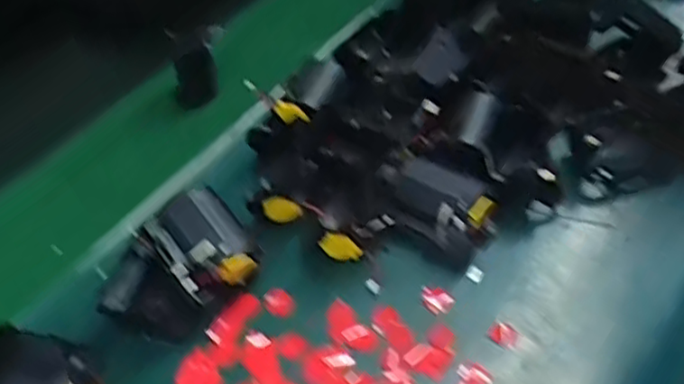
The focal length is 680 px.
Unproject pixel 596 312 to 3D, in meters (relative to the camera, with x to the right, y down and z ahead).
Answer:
(0.157, 0.074, 0.418)

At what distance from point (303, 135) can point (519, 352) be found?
0.215m

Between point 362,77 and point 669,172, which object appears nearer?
point 362,77

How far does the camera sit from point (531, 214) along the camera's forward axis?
48.1 cm

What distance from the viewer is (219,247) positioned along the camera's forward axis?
416 mm

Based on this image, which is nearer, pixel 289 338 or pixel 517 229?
pixel 289 338

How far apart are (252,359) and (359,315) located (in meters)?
0.072

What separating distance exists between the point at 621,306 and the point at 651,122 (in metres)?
0.218

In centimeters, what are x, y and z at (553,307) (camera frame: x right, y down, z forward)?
(13.2, 7.2, 42.4)

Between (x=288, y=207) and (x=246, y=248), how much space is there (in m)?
0.048

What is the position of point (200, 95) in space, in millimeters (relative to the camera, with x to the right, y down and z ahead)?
(-121, -83, 583)

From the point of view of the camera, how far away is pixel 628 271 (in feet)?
1.505

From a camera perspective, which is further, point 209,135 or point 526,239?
point 209,135

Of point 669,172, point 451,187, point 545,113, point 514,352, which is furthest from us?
point 669,172

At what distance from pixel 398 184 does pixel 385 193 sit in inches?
0.45

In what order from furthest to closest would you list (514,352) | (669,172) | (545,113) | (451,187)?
(669,172), (545,113), (451,187), (514,352)

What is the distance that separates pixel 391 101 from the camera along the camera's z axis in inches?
20.30

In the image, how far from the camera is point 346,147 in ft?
1.583

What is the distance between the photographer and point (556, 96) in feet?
1.732

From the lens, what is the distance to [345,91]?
21.50 inches

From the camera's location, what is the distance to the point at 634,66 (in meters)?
0.594

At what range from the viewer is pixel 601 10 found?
24.30 inches

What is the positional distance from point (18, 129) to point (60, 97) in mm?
61
